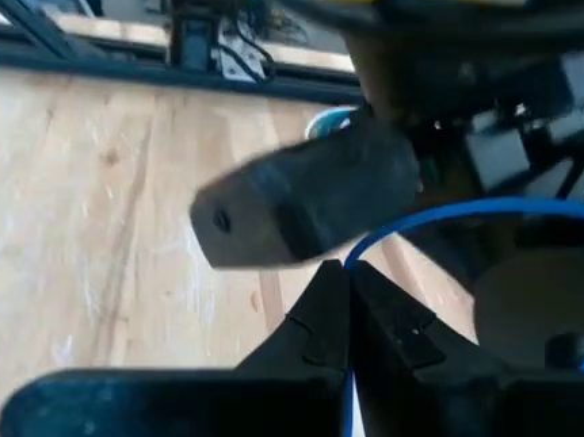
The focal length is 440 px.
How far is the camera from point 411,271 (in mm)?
365

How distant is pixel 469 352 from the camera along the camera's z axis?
6.2cm

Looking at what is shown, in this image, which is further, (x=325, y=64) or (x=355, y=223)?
(x=325, y=64)

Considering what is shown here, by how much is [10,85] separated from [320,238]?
480 mm

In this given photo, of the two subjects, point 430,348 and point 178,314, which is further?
point 178,314

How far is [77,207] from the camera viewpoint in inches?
13.28

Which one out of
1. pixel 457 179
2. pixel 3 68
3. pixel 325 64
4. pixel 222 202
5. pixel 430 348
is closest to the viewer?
pixel 430 348

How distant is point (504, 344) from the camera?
0.117m

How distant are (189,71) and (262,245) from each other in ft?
1.553

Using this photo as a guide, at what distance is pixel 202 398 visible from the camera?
34 millimetres

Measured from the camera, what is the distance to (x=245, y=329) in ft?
0.953

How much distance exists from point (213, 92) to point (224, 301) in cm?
29.8

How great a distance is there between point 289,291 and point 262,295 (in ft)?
0.069

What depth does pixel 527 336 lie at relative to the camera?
0.111m

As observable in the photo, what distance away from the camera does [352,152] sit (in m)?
0.083

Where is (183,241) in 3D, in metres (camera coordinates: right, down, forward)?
(-0.082, 0.017, 0.336)

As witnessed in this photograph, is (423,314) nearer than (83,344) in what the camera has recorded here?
Yes

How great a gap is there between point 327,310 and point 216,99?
0.467 metres

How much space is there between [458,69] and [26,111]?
426 mm

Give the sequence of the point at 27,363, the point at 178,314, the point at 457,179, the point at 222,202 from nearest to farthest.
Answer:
1. the point at 222,202
2. the point at 457,179
3. the point at 27,363
4. the point at 178,314

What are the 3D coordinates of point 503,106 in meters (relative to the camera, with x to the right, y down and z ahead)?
(0.057, -0.030, 0.116)

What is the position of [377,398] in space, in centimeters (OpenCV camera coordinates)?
(1.5, 3.1, 7.6)

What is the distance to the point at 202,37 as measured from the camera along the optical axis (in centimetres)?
50.1
